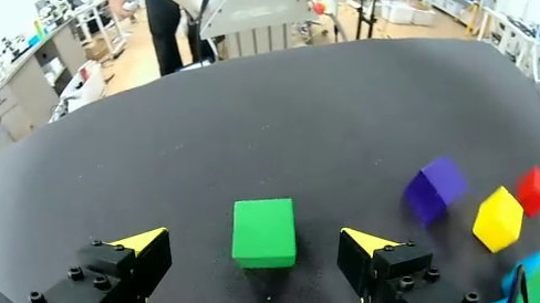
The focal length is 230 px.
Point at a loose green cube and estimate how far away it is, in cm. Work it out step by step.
Pixel: (265, 231)
Endpoints: (232, 234), (295, 232)
Size in the image = sqrt((295 - 232)**2 + (234 - 232)**2) = 63 px
Physical size ~ 3.0 cm
Distance from the camera = focal length * physical size / size in the image = 230 * 3.0 / 63 = 11.0 cm
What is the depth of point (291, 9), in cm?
47.2
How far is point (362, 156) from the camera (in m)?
0.16
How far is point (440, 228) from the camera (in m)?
0.12
